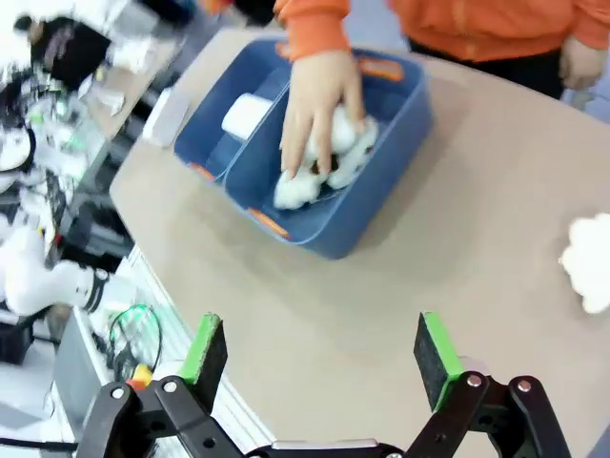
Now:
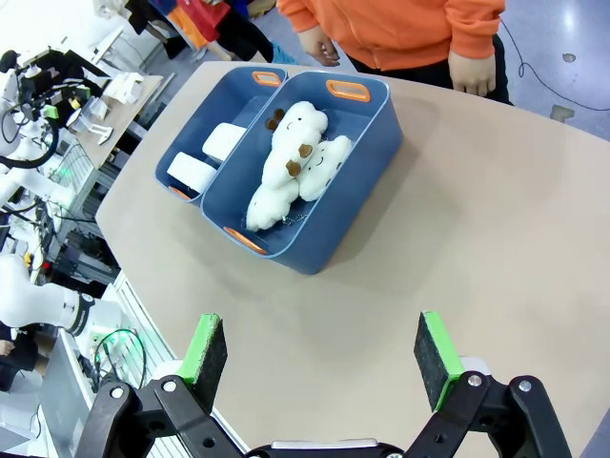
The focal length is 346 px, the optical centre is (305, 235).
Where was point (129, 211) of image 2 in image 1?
[144, 186]
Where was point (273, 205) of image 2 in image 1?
[300, 188]
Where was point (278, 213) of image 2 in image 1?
[306, 196]
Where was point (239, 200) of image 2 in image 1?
[264, 178]
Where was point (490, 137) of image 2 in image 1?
[523, 126]
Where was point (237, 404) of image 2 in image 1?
[259, 388]
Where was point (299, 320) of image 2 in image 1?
[325, 305]
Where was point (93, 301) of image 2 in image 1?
[108, 277]
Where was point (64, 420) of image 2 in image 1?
[78, 398]
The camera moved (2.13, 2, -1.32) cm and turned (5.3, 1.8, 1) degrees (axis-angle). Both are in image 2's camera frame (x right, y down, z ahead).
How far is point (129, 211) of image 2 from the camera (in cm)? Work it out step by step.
Same point in image 1: (144, 186)
Lens distortion: too large to triangulate
Depth by eye ≈ 81.7 cm
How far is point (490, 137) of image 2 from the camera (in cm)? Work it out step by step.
Same point in image 1: (523, 126)
Lens distortion: too large to triangulate
Depth by eye ≈ 41.1 cm
